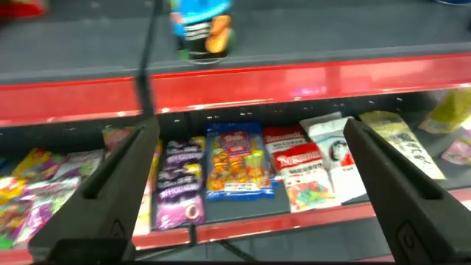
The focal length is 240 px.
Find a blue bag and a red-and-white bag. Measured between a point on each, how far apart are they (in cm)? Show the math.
Blue bag: at (235, 159), depth ≈ 61.4 cm
Red-and-white bag: at (302, 165), depth ≈ 60.4 cm
Difference in the image plane ≈ 16.7 cm
Depth difference = 61.4 - 60.4 = 1.0 cm
Total distance = √(difference in the image plane² + depth difference²) = √(16.7² + 1.0²) = 16.7 cm
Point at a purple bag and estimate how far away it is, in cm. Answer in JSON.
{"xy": [180, 183], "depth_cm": 58.8}
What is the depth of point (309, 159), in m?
0.612
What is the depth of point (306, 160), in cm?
60.9
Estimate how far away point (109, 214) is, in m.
0.074
